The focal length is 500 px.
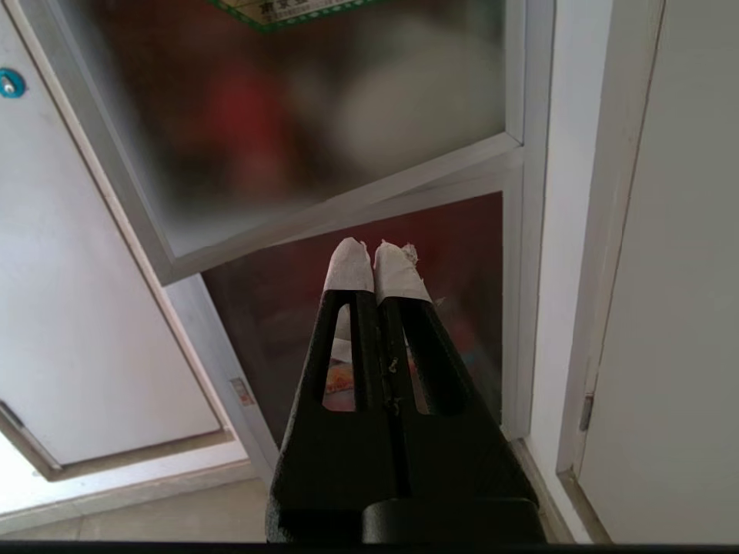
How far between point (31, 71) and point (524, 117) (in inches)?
32.98

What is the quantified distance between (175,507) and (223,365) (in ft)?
2.518

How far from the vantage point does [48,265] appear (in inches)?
40.69

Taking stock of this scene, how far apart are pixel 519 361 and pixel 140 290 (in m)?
0.879

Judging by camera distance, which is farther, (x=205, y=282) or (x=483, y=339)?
(x=483, y=339)

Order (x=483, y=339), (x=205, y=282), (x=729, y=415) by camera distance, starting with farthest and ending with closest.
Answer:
(x=483, y=339) → (x=205, y=282) → (x=729, y=415)

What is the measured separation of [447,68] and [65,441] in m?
1.387

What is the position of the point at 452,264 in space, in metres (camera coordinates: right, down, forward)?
(0.153, -0.025, 0.965)

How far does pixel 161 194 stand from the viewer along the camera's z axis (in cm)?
77.7

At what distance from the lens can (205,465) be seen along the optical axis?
147.0 cm

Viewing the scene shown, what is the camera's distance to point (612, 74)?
0.626 metres

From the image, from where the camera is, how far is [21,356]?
3.790 ft

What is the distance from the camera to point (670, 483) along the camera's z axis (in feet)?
2.583

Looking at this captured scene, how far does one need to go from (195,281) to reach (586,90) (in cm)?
67.7

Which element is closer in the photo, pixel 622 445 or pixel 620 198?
pixel 620 198

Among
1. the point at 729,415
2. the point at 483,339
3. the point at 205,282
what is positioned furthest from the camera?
the point at 483,339

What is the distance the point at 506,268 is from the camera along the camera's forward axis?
0.986 m

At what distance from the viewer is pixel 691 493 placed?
2.430ft

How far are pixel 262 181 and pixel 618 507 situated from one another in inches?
35.38

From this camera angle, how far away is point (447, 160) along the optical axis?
816 millimetres

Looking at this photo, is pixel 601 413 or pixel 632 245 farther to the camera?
pixel 601 413

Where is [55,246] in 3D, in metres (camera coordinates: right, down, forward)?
(-0.673, -0.065, 1.012)

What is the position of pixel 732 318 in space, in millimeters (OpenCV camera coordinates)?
(398, 45, 581)
